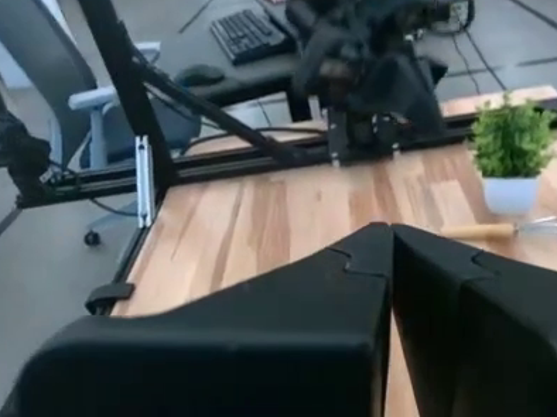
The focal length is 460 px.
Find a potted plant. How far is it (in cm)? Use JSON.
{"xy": [511, 127], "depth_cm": 57.3}
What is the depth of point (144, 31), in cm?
360.7
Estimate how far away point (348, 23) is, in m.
0.409
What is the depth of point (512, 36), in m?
3.651
